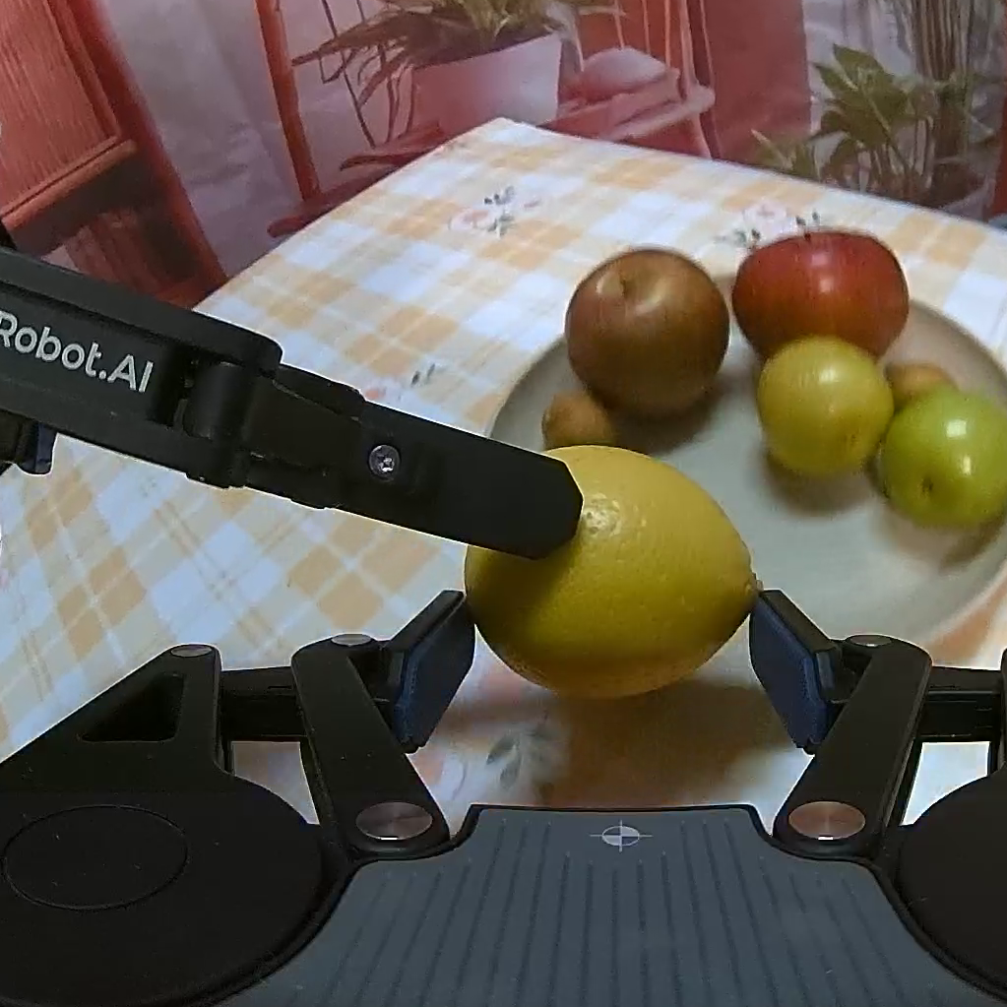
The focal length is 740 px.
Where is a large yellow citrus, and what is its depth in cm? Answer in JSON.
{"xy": [654, 582], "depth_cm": 13.0}
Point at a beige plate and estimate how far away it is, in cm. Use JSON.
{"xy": [834, 546], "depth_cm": 23.4}
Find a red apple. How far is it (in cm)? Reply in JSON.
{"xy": [829, 280], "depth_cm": 25.3}
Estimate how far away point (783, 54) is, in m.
0.689
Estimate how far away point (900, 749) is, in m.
0.068
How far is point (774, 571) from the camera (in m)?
0.233
